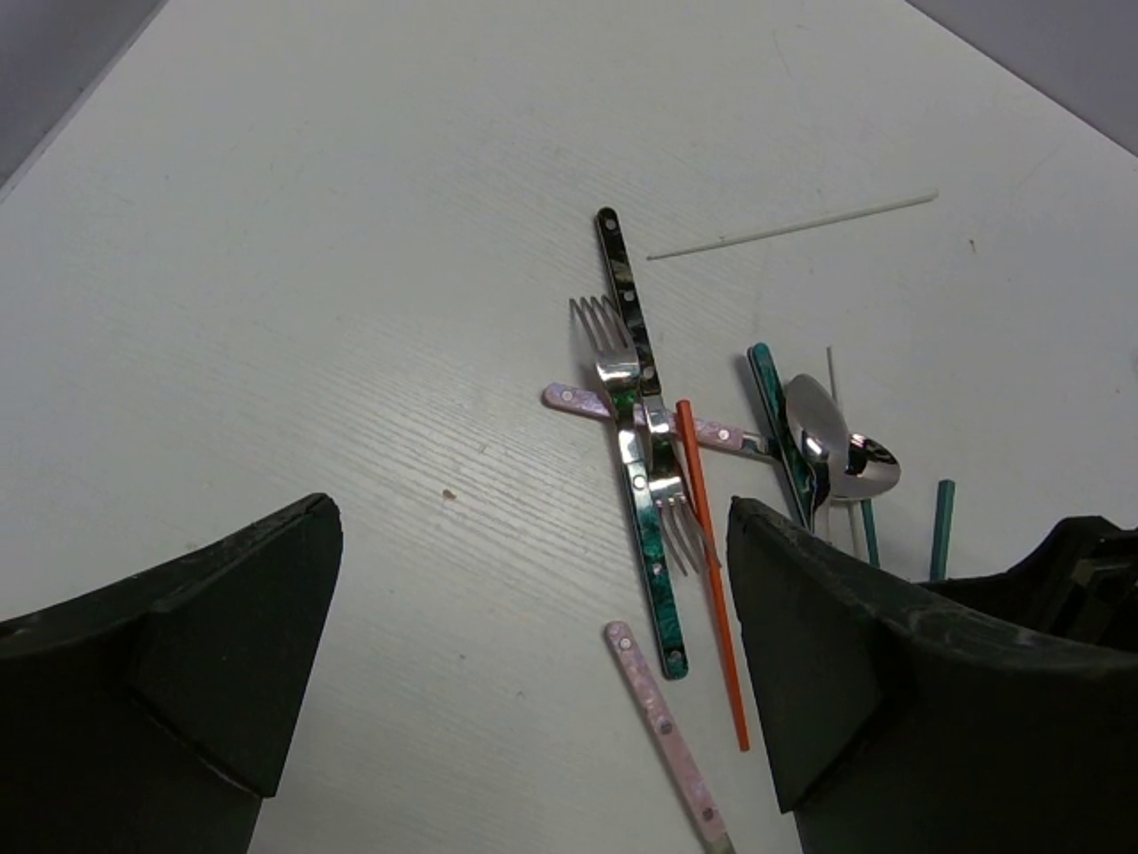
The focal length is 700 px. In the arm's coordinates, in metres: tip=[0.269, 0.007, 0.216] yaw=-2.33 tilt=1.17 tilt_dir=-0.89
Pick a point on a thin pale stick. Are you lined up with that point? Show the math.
Thin pale stick: pixel (790, 228)
Going straight down, the gripper lands at: (419, 573)
Error right in the image ≈ 0.219 m
Error up in the image ≈ 0.221 m
Image right, in the arm's axes = (cos(yaw), sin(yaw)) = (cos(-2.33), sin(-2.33)) = (-0.688, -0.725)
Image up, in the arm's axes = (-sin(yaw), cos(yaw)) = (0.725, -0.688)
Move = error right × image right + error up × image up = 0.219 × (-0.688, -0.725) + 0.221 × (0.725, -0.688) = (0.010, -0.311) m
New position = tip + move = (0.269, 0.007) + (0.010, -0.311) = (0.279, -0.304) m
Distance to move = √(0.010² + (-0.311)²) = 0.311 m
Lined up (within 0.02 m)? 0.311 ≥ 0.02, so no
